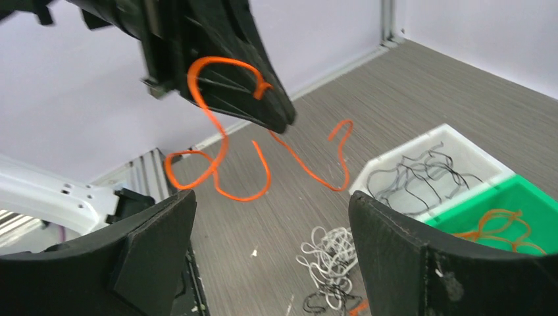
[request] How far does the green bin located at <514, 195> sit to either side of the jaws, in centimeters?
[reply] 31.5 centimeters to the right
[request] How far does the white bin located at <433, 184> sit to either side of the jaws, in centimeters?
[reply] 26.4 centimeters to the right
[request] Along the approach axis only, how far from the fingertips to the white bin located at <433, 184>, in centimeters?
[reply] About 18.8 centimeters
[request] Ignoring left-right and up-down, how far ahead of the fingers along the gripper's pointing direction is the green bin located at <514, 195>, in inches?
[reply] About 4.7 inches
